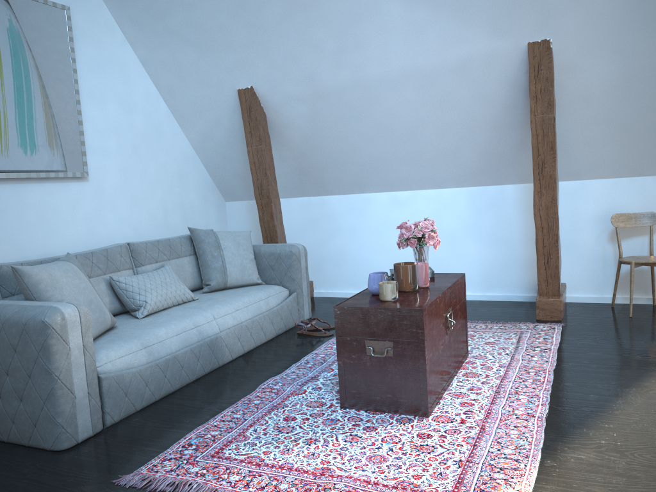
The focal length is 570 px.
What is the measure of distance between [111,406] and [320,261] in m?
2.94

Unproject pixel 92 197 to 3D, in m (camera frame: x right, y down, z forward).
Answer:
(-1.73, -0.36, 4.18)

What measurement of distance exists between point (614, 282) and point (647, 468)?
2.66 metres

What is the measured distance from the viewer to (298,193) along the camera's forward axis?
17.5 ft

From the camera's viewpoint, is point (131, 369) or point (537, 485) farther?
point (131, 369)

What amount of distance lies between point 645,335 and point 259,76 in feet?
10.6

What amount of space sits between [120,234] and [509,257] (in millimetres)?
3112

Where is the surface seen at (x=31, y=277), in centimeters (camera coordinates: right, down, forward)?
(-142, 15, 271)

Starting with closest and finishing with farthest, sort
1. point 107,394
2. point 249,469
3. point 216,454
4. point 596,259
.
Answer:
1. point 249,469
2. point 216,454
3. point 107,394
4. point 596,259

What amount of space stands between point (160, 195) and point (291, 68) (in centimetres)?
157

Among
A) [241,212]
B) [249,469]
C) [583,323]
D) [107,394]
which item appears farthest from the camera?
[241,212]

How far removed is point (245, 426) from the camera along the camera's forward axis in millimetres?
2529

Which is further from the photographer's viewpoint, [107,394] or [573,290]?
[573,290]

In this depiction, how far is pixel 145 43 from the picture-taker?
4501 mm

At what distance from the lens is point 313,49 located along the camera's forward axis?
13.5 feet

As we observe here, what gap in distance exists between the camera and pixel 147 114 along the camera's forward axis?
4.72 metres

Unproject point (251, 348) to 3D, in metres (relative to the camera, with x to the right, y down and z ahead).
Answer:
(-0.50, 0.68, 3.74)

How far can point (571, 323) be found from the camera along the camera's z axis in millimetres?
3868

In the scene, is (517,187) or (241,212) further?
(241,212)

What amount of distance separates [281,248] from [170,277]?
38.0 inches

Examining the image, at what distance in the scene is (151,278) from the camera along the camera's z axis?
3542 millimetres

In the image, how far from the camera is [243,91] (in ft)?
15.0

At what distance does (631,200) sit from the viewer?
4.22 meters
